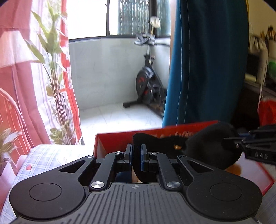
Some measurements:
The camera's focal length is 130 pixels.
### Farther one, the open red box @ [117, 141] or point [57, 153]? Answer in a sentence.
In terms of distance to the camera, between the open red box @ [117, 141] and point [57, 153] the larger belongs to point [57, 153].

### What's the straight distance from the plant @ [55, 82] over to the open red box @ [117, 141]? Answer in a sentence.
Measured point to point, the plant @ [55, 82] and the open red box @ [117, 141] are 53.7 centimeters apart.

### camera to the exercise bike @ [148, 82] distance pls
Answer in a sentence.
The camera sees the exercise bike @ [148, 82] at a depth of 145.4 centimeters.

